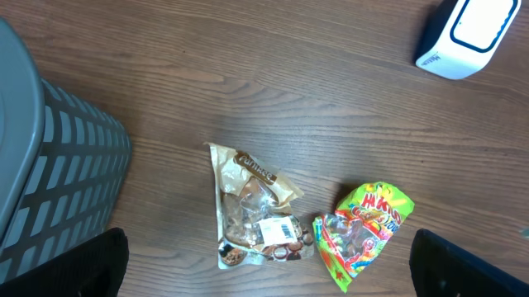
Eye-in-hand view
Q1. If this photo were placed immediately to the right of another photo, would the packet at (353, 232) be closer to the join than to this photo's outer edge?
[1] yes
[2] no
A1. [2] no

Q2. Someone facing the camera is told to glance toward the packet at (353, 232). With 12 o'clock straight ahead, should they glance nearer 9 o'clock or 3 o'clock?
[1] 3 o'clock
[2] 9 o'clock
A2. [2] 9 o'clock

